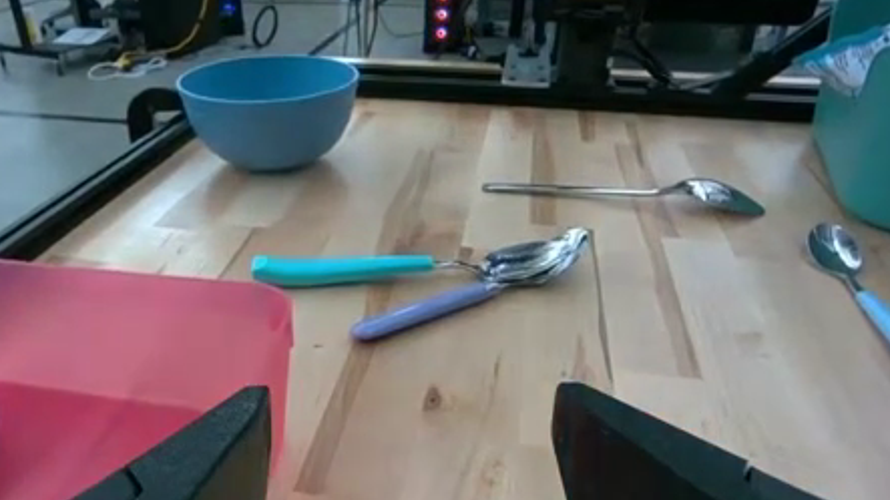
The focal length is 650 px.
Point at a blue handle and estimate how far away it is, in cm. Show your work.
Position in the image: (322, 278)
Opposite edges: (252, 271), (422, 271)
Size in pixels = 422 - 252 = 170 px
Physical size ≈ 10.4 cm
Distance = focal length · physical size / size in pixels = 650 · 10.4 / 170 = 39.8 cm
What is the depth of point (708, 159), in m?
0.56
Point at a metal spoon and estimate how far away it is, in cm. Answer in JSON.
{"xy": [832, 243], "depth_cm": 40.5}
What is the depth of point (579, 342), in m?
0.34
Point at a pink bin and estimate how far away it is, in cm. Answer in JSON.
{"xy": [109, 352], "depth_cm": 30.2}
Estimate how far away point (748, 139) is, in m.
0.60
